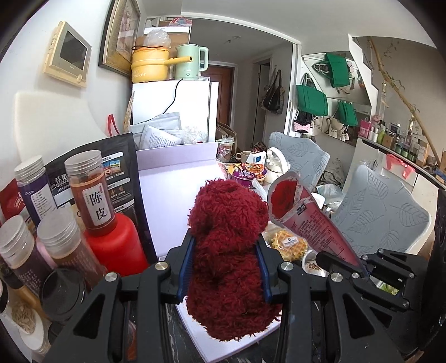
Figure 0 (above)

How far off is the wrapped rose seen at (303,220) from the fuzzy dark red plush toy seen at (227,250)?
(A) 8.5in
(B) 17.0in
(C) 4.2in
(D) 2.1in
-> (C)
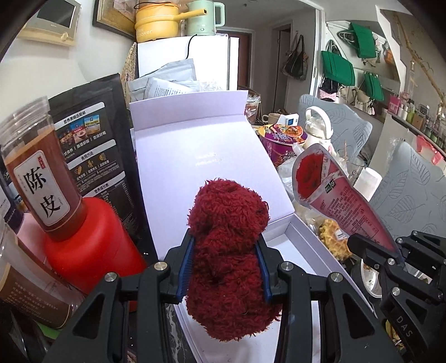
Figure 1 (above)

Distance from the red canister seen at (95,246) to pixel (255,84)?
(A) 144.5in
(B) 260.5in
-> (A)
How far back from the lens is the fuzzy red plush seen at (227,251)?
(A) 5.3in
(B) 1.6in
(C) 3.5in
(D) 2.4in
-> (C)
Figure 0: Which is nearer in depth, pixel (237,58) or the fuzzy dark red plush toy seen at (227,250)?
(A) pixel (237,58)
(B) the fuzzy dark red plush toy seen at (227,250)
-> (B)
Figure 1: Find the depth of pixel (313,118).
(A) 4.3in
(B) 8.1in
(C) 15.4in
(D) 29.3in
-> (C)
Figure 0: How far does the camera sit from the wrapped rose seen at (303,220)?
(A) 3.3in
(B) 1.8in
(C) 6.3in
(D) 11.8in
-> (C)
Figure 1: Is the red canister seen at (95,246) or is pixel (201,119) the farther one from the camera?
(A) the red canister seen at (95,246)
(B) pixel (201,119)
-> (B)
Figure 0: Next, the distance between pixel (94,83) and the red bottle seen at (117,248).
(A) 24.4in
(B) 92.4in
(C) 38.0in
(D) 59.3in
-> (A)
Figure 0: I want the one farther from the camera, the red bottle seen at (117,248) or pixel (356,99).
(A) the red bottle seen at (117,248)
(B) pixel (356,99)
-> (B)
